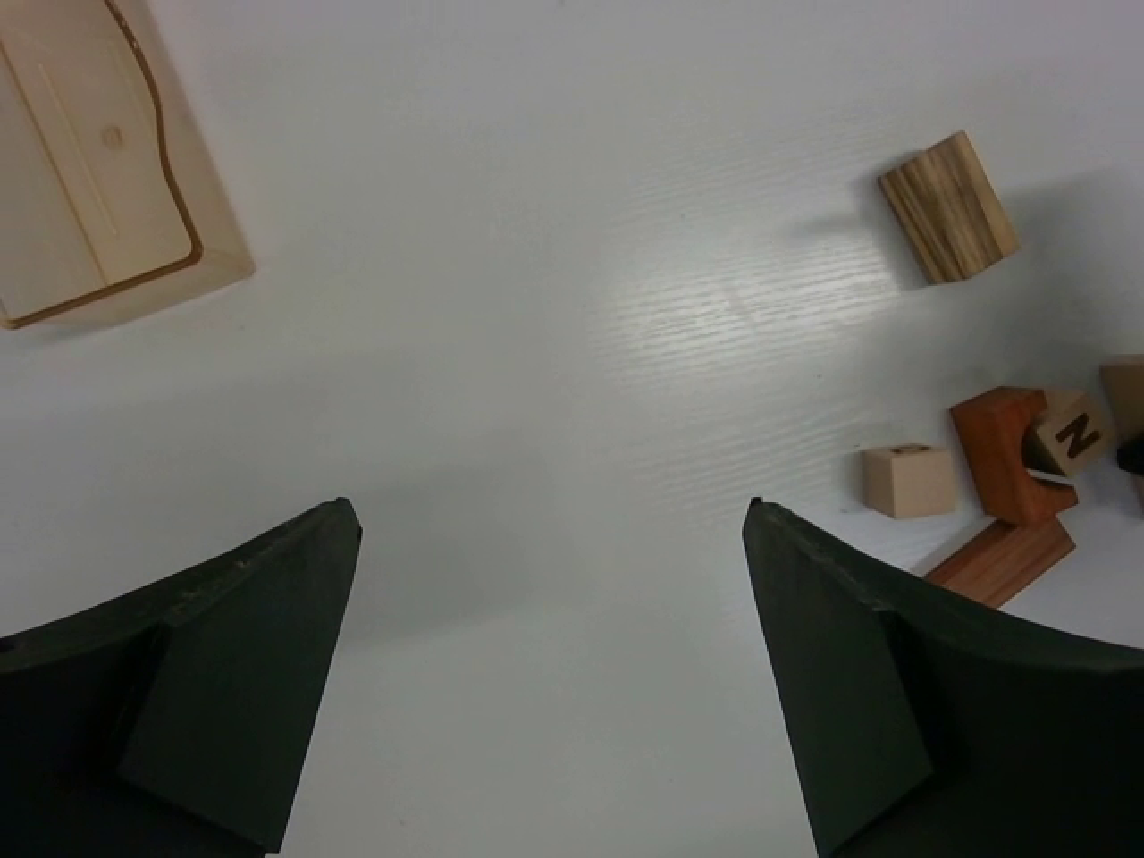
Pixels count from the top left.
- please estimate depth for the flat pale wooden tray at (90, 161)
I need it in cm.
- 30.8 cm.
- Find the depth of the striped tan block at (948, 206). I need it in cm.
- 30.9 cm.
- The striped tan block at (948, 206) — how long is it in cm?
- 6.0 cm.
